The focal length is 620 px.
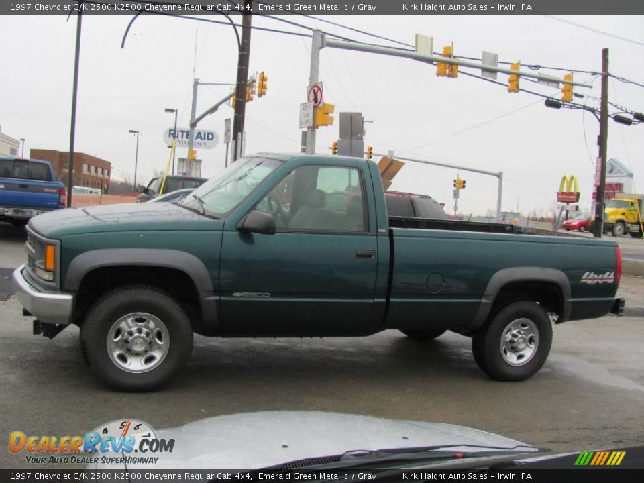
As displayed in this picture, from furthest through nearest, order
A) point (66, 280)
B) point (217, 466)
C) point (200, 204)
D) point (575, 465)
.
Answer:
point (200, 204) → point (66, 280) → point (217, 466) → point (575, 465)

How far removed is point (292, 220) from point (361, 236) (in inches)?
23.8

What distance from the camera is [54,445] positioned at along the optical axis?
3801 mm

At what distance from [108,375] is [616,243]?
493 cm

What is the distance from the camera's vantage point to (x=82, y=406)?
446 centimetres

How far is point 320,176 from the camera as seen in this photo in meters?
5.38

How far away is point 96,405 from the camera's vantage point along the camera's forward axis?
4.50 meters

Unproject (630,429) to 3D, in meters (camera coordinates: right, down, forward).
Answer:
(2.44, 1.49, 4.88)

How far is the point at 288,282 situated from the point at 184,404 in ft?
4.09

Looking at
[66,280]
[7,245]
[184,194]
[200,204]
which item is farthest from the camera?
[7,245]

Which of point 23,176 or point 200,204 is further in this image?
point 23,176

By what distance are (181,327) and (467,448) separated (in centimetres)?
287

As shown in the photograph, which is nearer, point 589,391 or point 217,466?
point 217,466

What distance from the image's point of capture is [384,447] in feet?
7.89

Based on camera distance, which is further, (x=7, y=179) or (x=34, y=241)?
(x=7, y=179)

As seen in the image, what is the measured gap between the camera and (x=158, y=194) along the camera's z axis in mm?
15461

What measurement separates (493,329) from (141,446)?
418 cm

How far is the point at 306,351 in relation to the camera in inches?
262

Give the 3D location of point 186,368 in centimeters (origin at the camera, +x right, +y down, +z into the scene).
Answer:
(-124, 116, 563)

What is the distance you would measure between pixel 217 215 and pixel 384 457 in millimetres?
3225

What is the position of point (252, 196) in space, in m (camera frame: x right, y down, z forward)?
(-0.58, -0.38, 5.12)

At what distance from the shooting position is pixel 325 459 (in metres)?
2.21

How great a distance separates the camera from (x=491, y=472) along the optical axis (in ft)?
6.28
